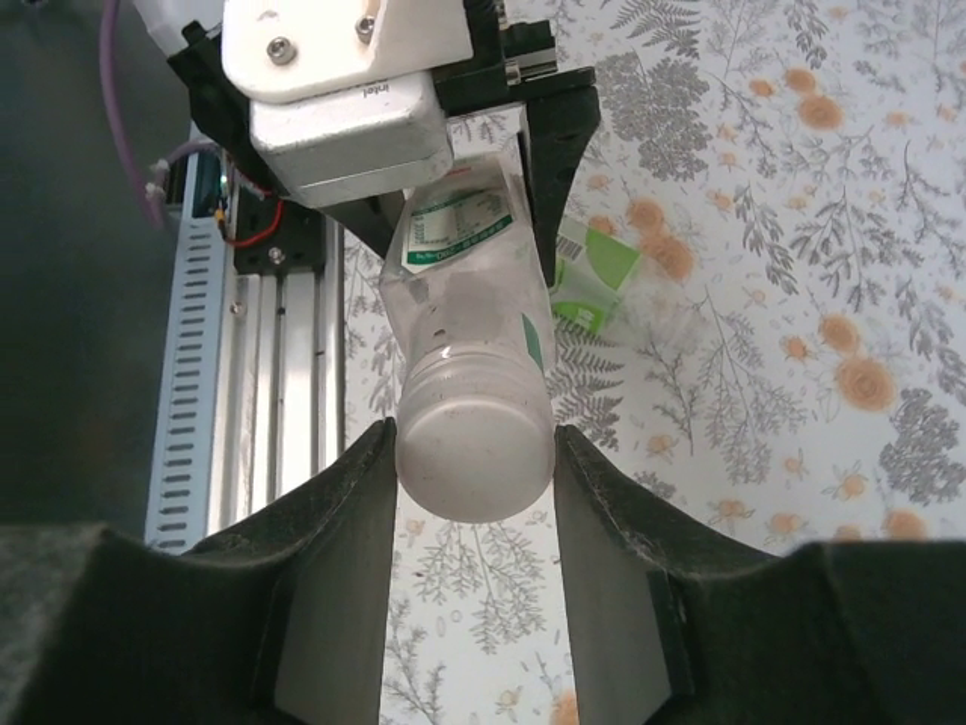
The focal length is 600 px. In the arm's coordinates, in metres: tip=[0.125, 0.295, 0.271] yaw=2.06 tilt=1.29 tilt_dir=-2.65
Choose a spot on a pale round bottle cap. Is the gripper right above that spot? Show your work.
Pale round bottle cap: pixel (471, 452)
Going straight down, the gripper lands at: (479, 436)
Offset right in the image ≈ -0.002 m
Offset up in the image ≈ -0.007 m
Image right, in the arm's axes = (cos(yaw), sin(yaw)) = (cos(2.06), sin(2.06)) = (-0.470, 0.883)
Image up, in the arm's axes = (-sin(yaw), cos(yaw)) = (-0.883, -0.470)
Move = offset right × image right + offset up × image up = -0.002 × (-0.470, 0.883) + (-0.007) × (-0.883, -0.470) = (0.007, 0.002) m
Target = tip + move = (0.125, 0.295) + (0.007, 0.002) = (0.132, 0.297) m
Length of the move = √(0.007² + 0.002²) = 0.007 m
Lined up (within 0.02 m)? 0.007 < 0.02, so yes
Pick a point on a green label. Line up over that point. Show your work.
Green label: pixel (593, 278)
Going straight down, the gripper lands at: (479, 436)
Offset right in the image ≈ 0.074 m
Offset up in the image ≈ 0.171 m
Image right, in the arm's axes = (cos(yaw), sin(yaw)) = (cos(2.06), sin(2.06)) = (-0.470, 0.883)
Image up, in the arm's axes = (-sin(yaw), cos(yaw)) = (-0.883, -0.470)
Move = offset right × image right + offset up × image up = 0.074 × (-0.470, 0.883) + 0.171 × (-0.883, -0.470) = (-0.186, -0.015) m
Target = tip + move = (0.125, 0.295) + (-0.186, -0.015) = (-0.061, 0.280) m
Length of the move = √((-0.186)² + (-0.015)²) = 0.187 m
Lined up to begin with (within 0.02 m)? 0.187 ≥ 0.02, so no
